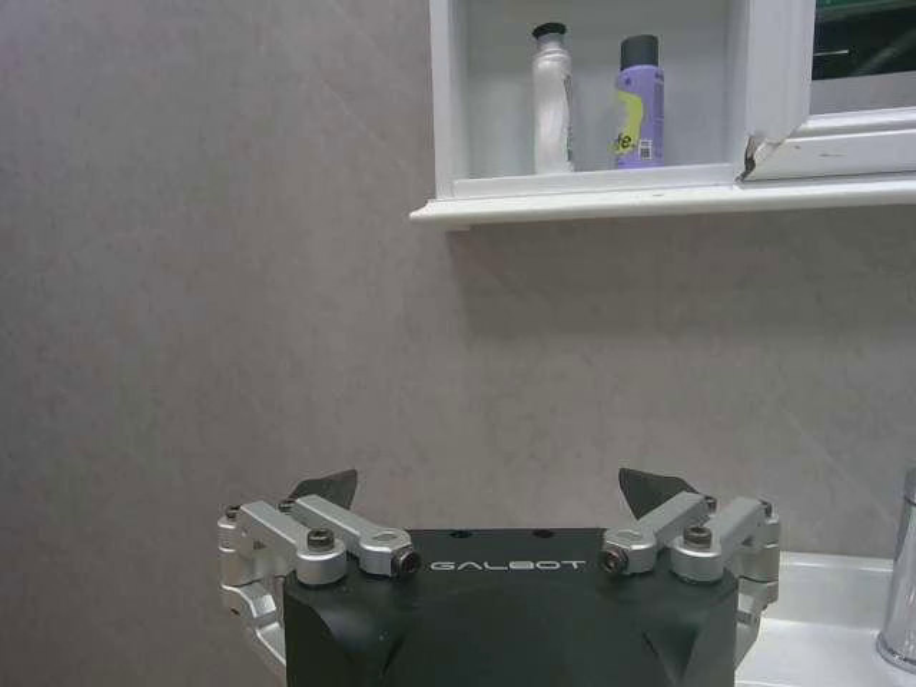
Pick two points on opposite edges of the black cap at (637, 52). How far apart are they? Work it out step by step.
Physical size ~ 3.2 cm
Edge pixels: (621, 52), (657, 52)
Apparent size = 657 - 621 = 36 px
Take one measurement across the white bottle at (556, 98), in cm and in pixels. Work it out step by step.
Physical size ~ 3.5 cm
Edge pixels: (534, 99), (570, 98)
Apparent size = sqrt((570 - 534)**2 + (99 - 98)**2) = 36 px
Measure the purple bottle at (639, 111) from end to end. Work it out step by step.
Physical size ~ 12.0 cm
Edge pixels: (639, 36), (639, 168)
Apparent size = 168 - 36 = 132 px
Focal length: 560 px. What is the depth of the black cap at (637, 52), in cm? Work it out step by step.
Depth = focal length * physical size / apparent size = 560 * 3.2 / 36 = 49.8 cm
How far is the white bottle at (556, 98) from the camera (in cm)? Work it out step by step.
Depth = focal length * physical size / apparent size = 560 * 3.5 / 36 = 54.4 cm
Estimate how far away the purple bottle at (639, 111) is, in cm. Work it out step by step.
Depth = focal length * physical size / apparent size = 560 * 12.0 / 132 = 50.9 cm
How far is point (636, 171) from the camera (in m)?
0.500
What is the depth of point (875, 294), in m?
0.549
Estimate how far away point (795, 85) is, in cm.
45.0
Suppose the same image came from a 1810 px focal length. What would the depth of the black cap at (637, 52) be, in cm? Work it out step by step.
Depth = focal length * physical size / apparent size = 1810 * 3.2 / 36 = 160.9 cm
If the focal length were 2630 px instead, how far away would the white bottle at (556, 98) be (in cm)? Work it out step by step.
Depth = focal length * physical size / apparent size = 2630 * 3.5 / 36 = 255.7 cm
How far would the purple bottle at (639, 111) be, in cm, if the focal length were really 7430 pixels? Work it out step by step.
Depth = focal length * physical size / apparent size = 7430 * 12.0 / 132 = 675.5 cm
